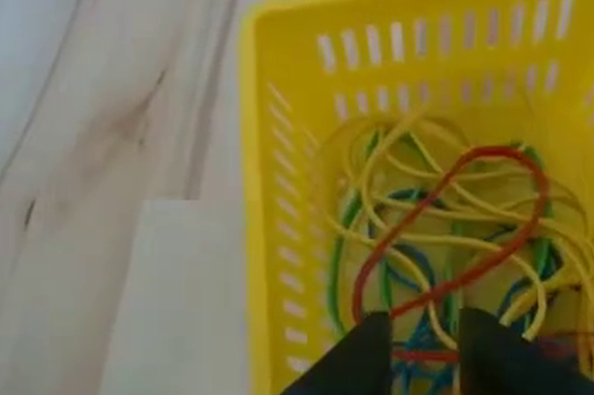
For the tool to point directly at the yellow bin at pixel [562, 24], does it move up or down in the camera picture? Up.
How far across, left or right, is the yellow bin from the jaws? Right: 1.7 inches.
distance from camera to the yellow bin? 6.4 inches.
